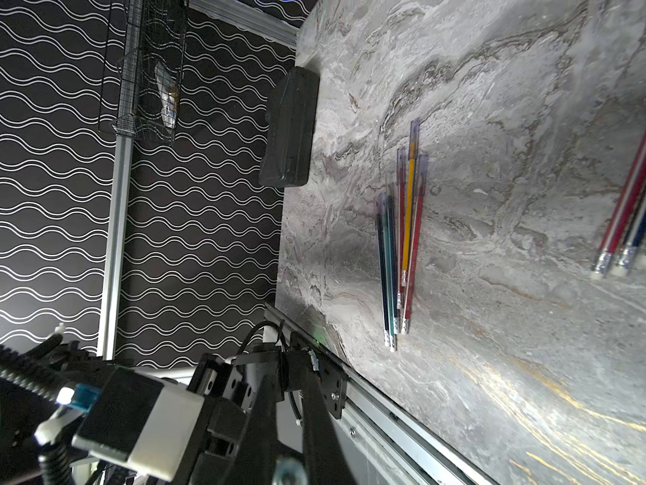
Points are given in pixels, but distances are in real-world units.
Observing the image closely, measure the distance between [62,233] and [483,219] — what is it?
759 millimetres

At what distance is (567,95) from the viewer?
0.23 m

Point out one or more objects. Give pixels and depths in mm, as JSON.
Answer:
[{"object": "marble table", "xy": [508, 357], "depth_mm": 254}, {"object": "wall", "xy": [26, 188], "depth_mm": 498}]

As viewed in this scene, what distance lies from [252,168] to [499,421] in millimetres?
696

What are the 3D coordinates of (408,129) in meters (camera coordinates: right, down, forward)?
(0.111, -0.139, 0.368)

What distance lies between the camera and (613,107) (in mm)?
210

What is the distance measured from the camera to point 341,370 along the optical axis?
448 mm

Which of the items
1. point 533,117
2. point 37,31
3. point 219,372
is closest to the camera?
point 219,372

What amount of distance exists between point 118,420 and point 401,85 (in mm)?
437

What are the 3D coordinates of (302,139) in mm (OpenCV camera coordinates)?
(-49, -211, 588)

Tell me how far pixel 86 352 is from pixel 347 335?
1.124 feet

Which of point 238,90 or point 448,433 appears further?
point 238,90

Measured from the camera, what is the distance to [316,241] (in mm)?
559

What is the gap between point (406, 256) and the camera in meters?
0.35

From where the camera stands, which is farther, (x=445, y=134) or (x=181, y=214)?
(x=181, y=214)

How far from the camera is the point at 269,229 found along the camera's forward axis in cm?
77.8

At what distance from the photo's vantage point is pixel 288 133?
0.57 m

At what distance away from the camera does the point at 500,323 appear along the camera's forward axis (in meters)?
0.26
